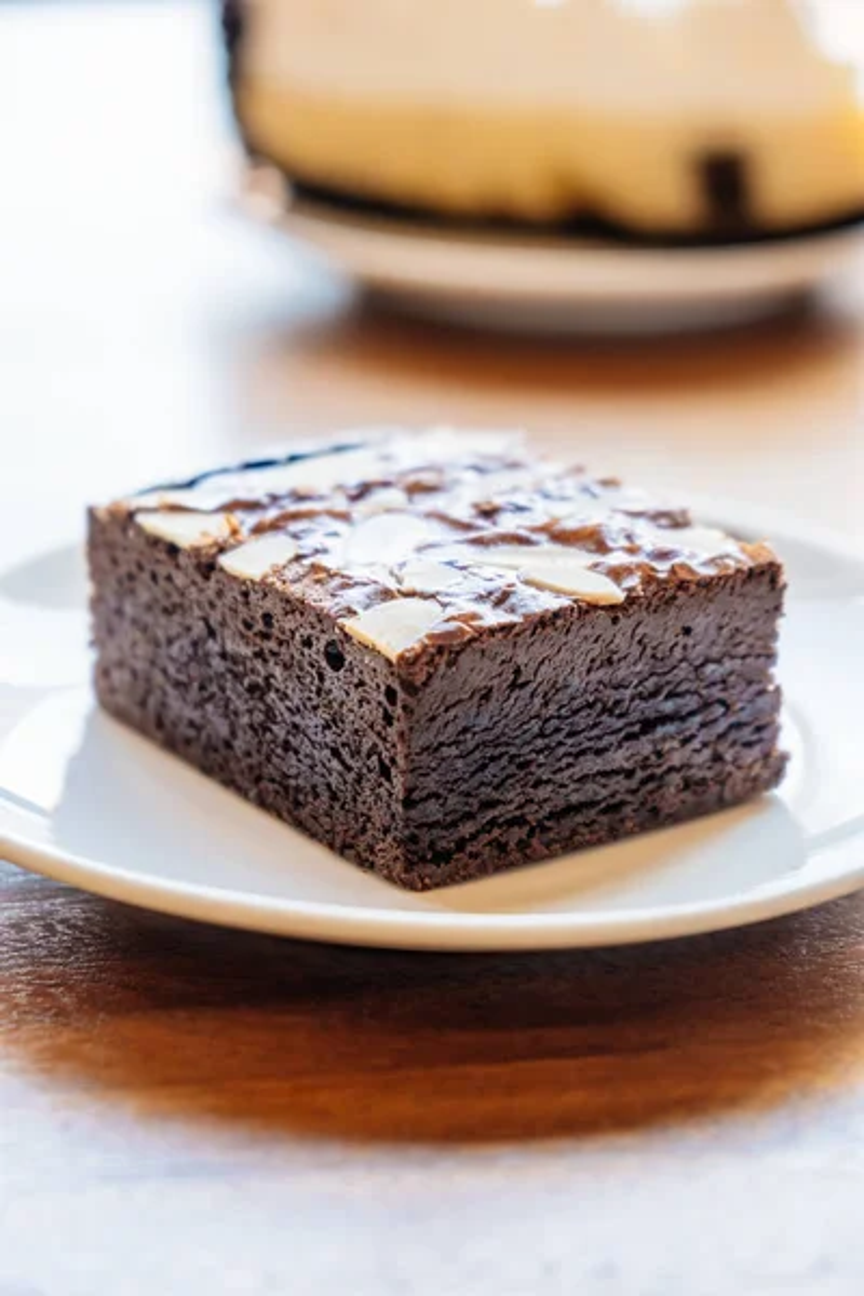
- how far the point at (x=623, y=547) from the chocolate brownie cake at (x=439, y=651)
- Approx. 3.8 centimeters.
- how far the point at (x=603, y=791) from the point at (x=147, y=530)
- Approx. 6.7 centimeters.
- Work out how far the chocolate brownie cake at (x=439, y=651) is from the camera's viewpoint.
- Approx. 33.9 centimeters.
- Depth to the point at (x=603, y=791), please.
- Approx. 36.2 centimeters.
- The point at (x=147, y=530) is how far from the camera?
- Approx. 37.8 centimeters.
